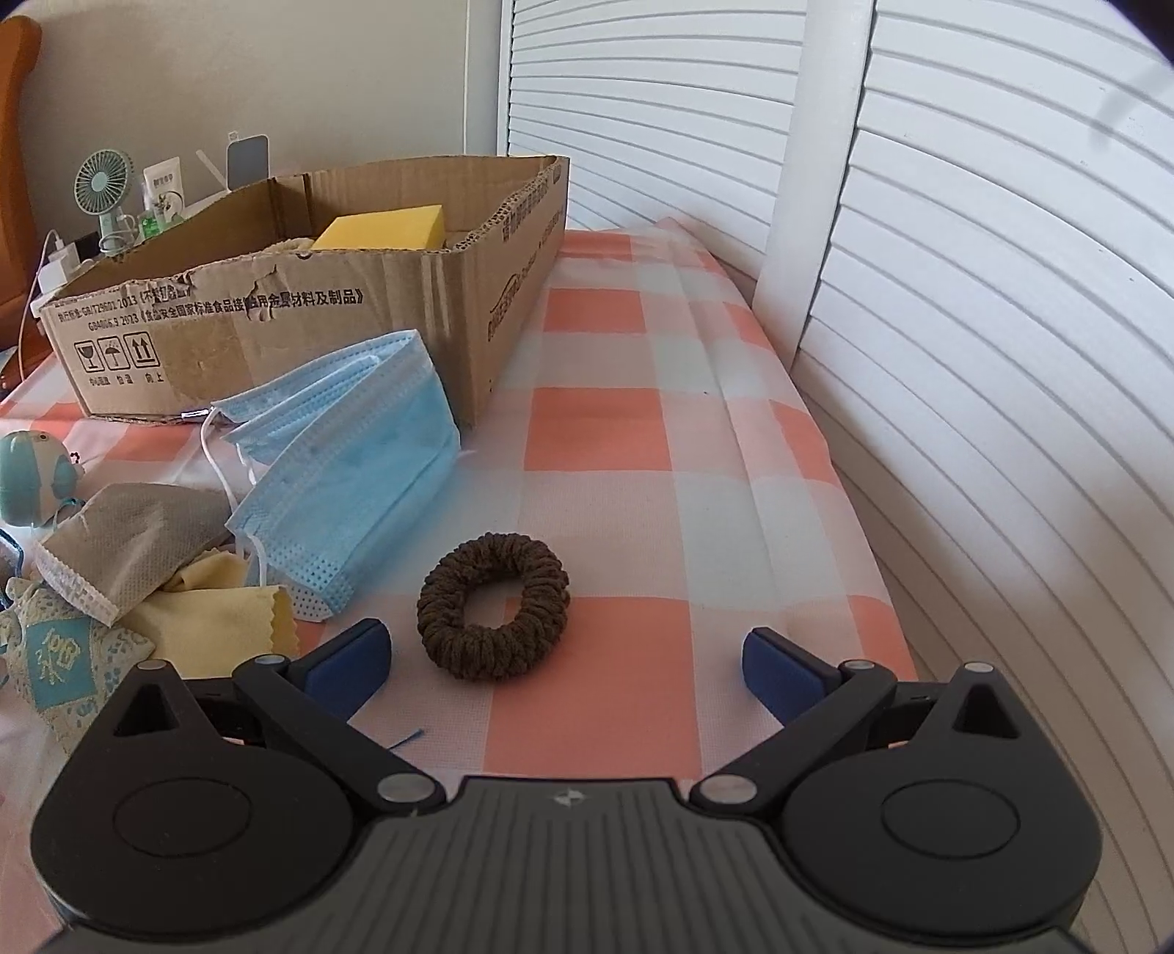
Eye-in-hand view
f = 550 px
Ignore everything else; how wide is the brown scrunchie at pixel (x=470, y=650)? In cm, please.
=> 4.1
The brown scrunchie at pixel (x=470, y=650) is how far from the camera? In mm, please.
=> 137
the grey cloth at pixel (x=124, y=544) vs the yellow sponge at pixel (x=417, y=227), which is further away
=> yellow sponge
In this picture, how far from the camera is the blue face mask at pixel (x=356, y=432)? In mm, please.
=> 164
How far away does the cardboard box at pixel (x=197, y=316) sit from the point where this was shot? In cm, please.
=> 17.8
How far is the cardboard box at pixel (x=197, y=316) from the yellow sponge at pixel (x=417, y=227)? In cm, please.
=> 13.4
